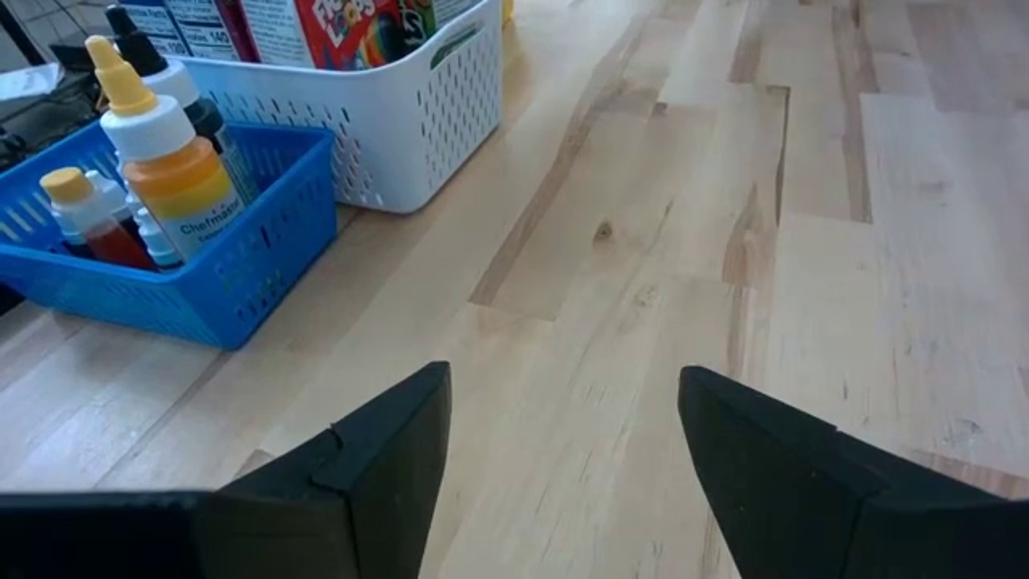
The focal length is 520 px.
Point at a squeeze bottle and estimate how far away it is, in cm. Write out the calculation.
Pixel: (172, 171)
Edge pixels: (123, 160), (185, 115)
Span in the image = √((185 - 123)² + (160 - 115)²) = 77 px
Physical span ≈ 2.9 cm
Depth = focal length · physical span / span in the image = 520 · 2.9 / 77 = 19.6 cm
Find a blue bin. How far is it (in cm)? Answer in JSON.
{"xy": [204, 304], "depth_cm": 20.6}
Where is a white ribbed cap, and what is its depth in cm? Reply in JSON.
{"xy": [148, 135], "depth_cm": 19.2}
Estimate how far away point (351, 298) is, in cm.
25.3
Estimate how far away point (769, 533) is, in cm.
7.5
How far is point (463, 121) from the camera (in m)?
0.31
